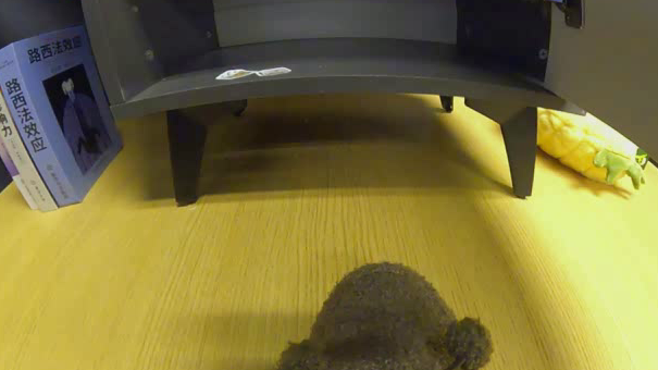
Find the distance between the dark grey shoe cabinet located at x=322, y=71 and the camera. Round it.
Roughly 26 centimetres
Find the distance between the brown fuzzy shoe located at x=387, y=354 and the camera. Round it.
Roughly 11 centimetres
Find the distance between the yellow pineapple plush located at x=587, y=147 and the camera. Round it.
Roughly 33 centimetres
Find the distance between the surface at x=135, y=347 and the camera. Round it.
Roughly 19 centimetres
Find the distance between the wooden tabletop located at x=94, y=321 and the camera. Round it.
Roughly 21 centimetres
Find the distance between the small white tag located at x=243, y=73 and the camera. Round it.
Roughly 28 centimetres
